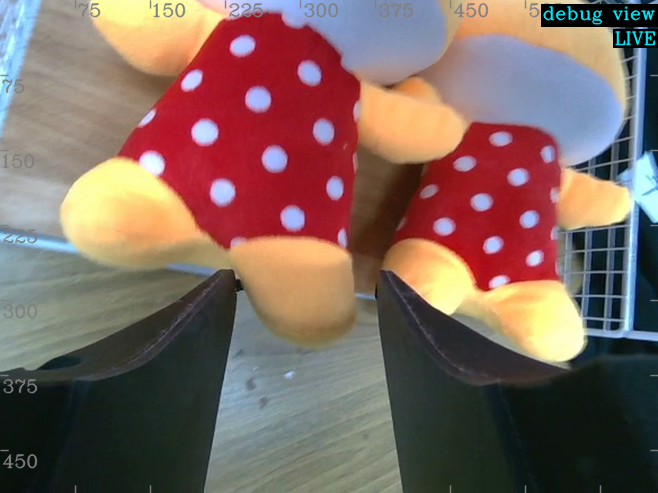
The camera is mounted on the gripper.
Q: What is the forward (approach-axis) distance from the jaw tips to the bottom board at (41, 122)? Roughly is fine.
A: It's 6 cm.
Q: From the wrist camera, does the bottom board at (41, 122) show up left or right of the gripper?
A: Left, I think.
